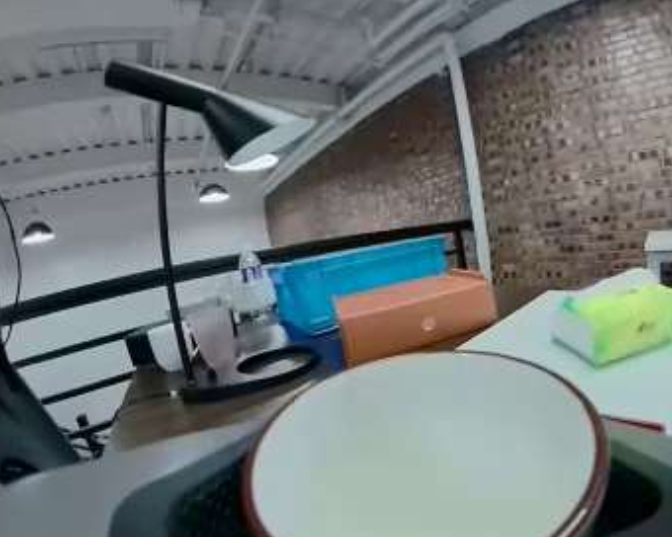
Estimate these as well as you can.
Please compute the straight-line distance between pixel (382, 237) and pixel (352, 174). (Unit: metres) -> Somewhere around 2.181 metres.
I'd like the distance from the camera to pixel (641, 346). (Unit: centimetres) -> The camera is 19.2 centimetres from pixel (641, 346).
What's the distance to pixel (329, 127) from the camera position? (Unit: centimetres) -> 388.4 centimetres.
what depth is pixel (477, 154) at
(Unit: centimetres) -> Its depth is about 213.1 centimetres.
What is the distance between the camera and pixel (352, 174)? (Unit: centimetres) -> Maybe 367.3 centimetres.
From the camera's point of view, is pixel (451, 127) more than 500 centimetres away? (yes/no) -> No
